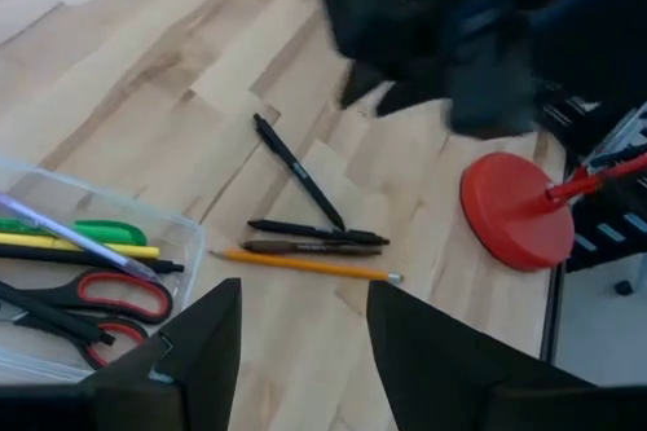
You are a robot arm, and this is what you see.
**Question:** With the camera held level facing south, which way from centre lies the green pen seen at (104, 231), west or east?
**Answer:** east

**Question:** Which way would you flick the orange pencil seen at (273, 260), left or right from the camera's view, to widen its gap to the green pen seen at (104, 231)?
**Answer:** right

